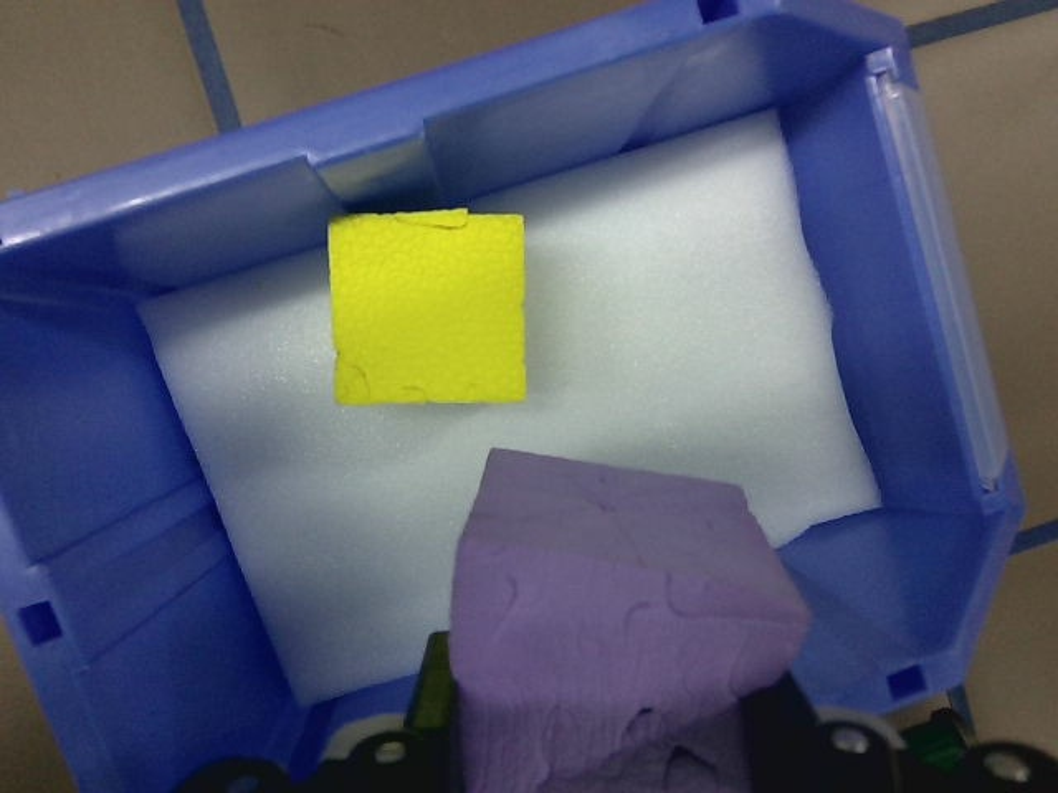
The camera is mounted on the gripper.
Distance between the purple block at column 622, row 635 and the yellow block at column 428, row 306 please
Around 0.139 meters
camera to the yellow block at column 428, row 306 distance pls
Around 0.238 meters
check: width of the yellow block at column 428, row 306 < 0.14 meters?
Yes
